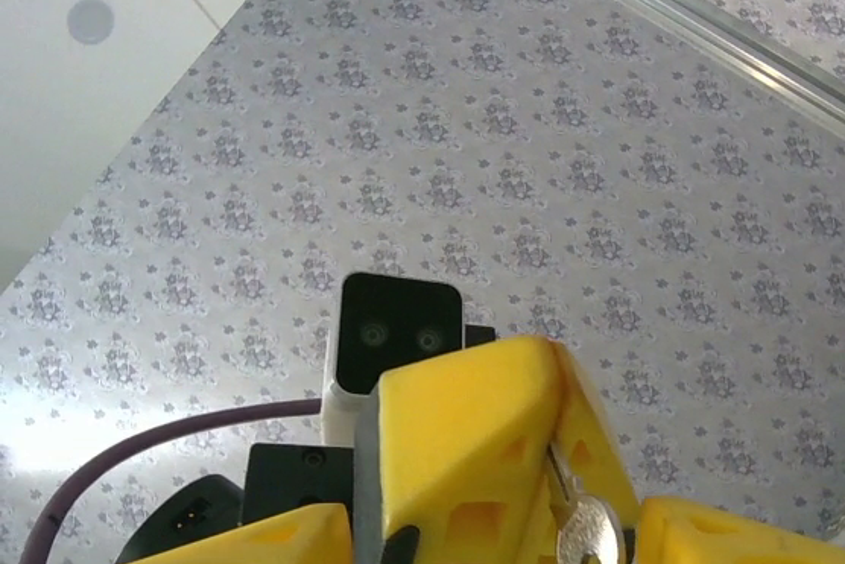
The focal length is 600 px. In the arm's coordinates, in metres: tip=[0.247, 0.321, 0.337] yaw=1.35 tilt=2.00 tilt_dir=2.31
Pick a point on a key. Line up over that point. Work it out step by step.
Key: pixel (585, 541)
Where the gripper would land: (495, 529)
Error right in the picture ≈ 0.007 m
Error up in the picture ≈ -0.004 m
Picture right, in the arm's axes = (cos(yaw), sin(yaw)) = (cos(1.35), sin(1.35)) = (0.219, 0.976)
Picture up, in the arm's axes = (-sin(yaw), cos(yaw)) = (-0.976, 0.219)
Move = error right × picture right + error up × picture up = 0.007 × (0.219, 0.976) + (-0.004) × (-0.976, 0.219) = (0.005, 0.006) m
New position = tip + move = (0.247, 0.321) + (0.005, 0.006) = (0.252, 0.327) m
Distance to move = √(0.005² + 0.006²) = 0.008 m
Already lined up (within 0.02 m)? 0.008 < 0.02, so yes
